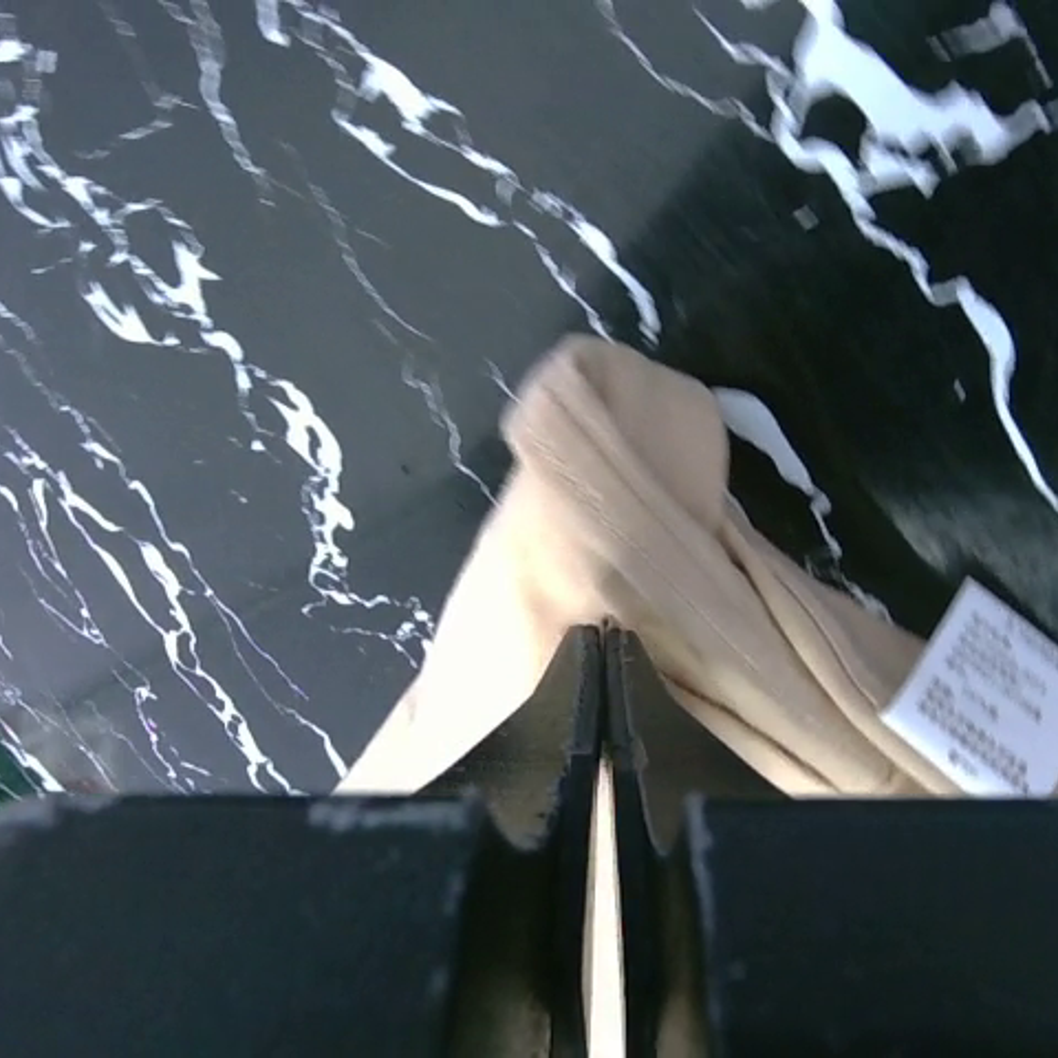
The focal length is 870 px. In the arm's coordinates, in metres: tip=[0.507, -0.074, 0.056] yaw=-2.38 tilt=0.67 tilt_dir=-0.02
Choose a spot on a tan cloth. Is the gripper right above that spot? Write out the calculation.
Tan cloth: at (616, 523)
Where the gripper would land: (635, 620)
Gap right in the image ~ -0.002 m
Gap up in the image ~ 0.020 m
Image right, in the arm's axes = (cos(yaw), sin(yaw)) = (cos(-2.38), sin(-2.38)) = (-0.724, -0.690)
Image up, in the arm's axes = (-sin(yaw), cos(yaw)) = (0.690, -0.724)
Move = gap right * image right + gap up * image up = -0.002 * (-0.724, -0.690) + 0.020 * (0.690, -0.724) = (0.015, -0.013) m
Goal = tip + move = (0.507, -0.074) + (0.015, -0.013) = (0.522, -0.087) m
Distance to move = sqrt(0.015**2 + (-0.013)**2) = 0.01985 m
Lined up (within 0.02 m)? 0.01985 < 0.02, so yes
